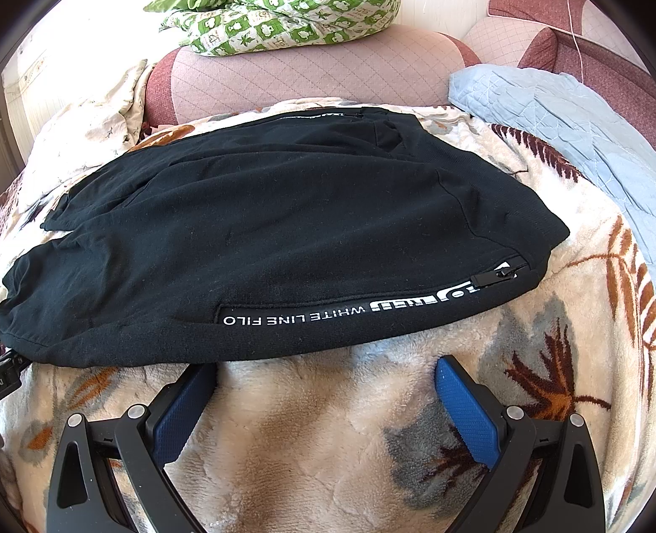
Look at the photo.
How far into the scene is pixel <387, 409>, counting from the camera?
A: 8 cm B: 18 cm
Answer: A
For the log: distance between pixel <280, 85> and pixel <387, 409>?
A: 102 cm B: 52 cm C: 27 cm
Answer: B
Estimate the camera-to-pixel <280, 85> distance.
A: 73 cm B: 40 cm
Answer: B
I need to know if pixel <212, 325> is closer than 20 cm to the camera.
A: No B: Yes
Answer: B
